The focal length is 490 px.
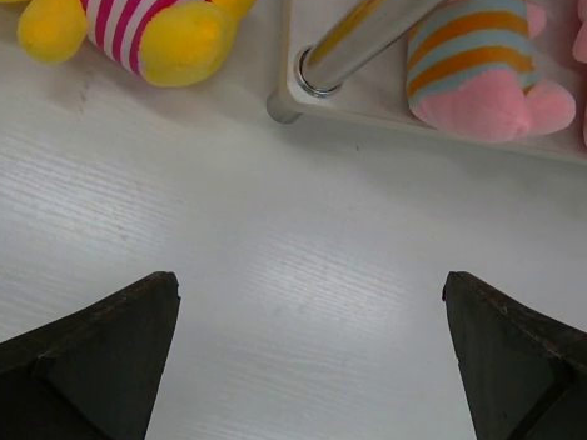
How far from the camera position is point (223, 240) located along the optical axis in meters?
0.320

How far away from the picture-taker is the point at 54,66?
0.296m

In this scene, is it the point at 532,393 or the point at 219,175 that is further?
the point at 219,175

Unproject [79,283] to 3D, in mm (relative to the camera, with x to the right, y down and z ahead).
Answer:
(-123, 37, 290)

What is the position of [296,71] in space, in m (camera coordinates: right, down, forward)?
(0.002, -0.082, 0.274)

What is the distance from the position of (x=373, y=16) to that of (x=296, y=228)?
165 mm

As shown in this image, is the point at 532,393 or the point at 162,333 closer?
the point at 532,393

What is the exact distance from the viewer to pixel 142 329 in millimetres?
125

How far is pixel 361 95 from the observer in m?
0.288

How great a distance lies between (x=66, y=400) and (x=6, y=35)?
27.1 centimetres

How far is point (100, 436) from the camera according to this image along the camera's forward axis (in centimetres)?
10.4

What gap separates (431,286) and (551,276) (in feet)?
0.418

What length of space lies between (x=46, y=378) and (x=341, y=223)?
276 mm

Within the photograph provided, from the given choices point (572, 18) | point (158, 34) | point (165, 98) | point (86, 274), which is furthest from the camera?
point (572, 18)

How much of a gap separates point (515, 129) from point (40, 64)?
0.871 ft

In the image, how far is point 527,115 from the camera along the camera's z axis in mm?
232

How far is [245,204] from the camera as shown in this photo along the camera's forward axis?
1.074ft

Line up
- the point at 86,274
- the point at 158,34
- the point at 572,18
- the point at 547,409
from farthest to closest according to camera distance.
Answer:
1. the point at 572,18
2. the point at 86,274
3. the point at 158,34
4. the point at 547,409

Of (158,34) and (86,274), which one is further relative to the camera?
(86,274)

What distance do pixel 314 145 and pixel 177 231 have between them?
4.42 inches

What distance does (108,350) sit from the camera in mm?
107

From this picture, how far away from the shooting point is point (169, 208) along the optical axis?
0.311 meters

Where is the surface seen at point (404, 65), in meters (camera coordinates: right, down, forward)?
(0.069, -0.096, 0.300)
